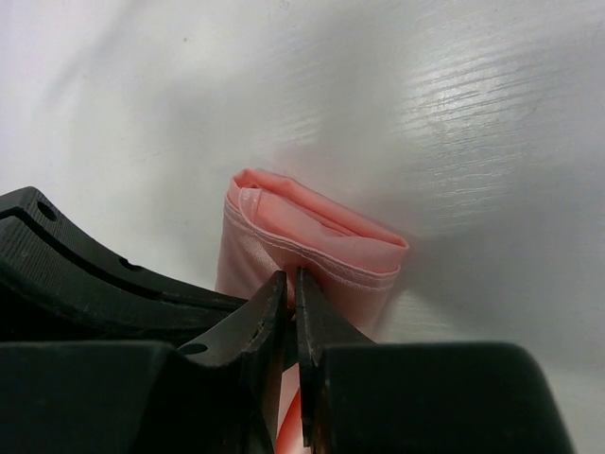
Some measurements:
To be level with the cloth near (280, 226), the gripper must still advance 0.6 in.
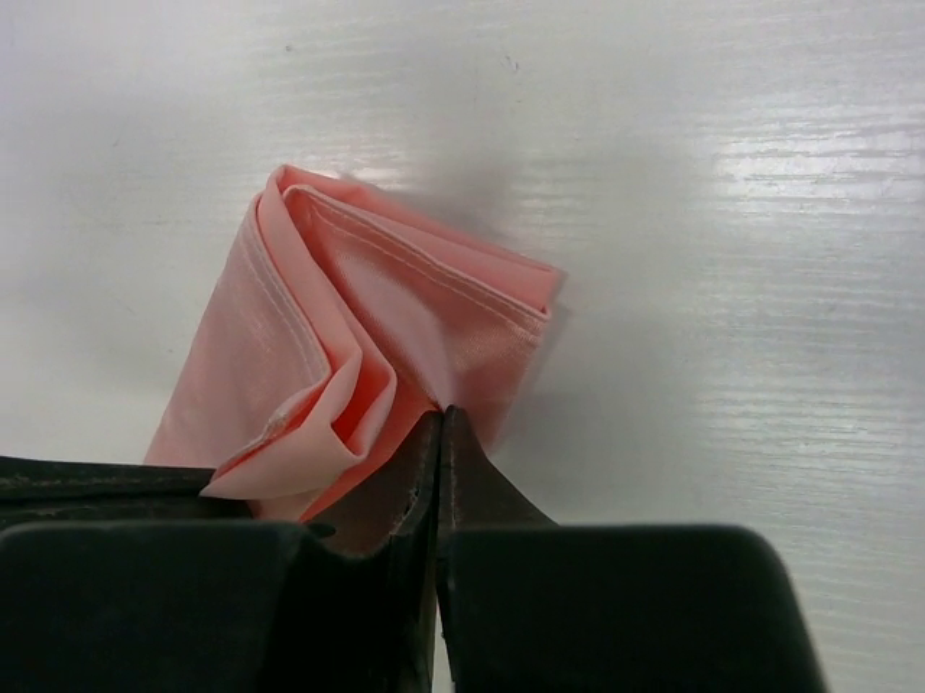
To be level with the cloth near (357, 316), the gripper must still advance 0.7 in.
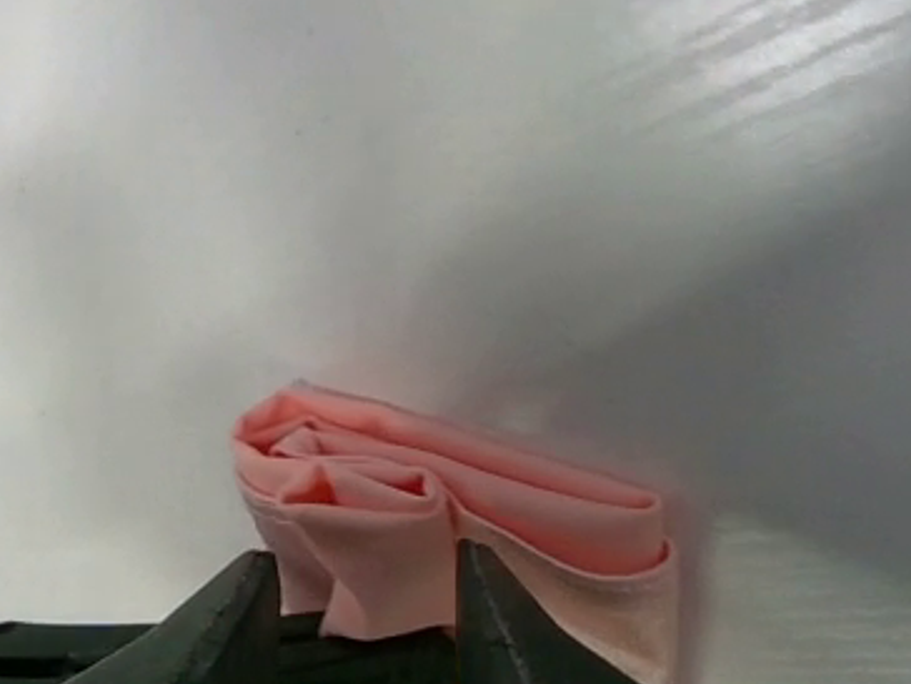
To be level with the cloth near (364, 492), the gripper must still advance 0.6 in.
